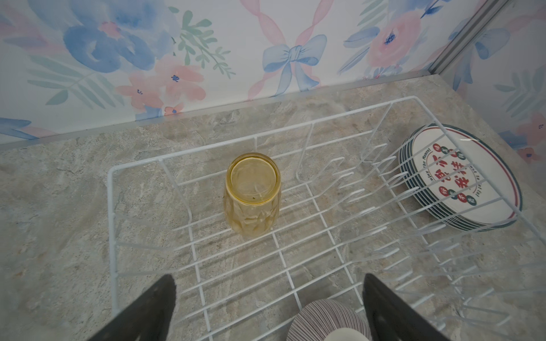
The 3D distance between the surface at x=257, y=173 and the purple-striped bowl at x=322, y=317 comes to 0.166 m.
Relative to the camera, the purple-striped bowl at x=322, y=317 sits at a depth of 0.211 m.
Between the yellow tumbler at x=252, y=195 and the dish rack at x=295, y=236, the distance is 0.135 m.
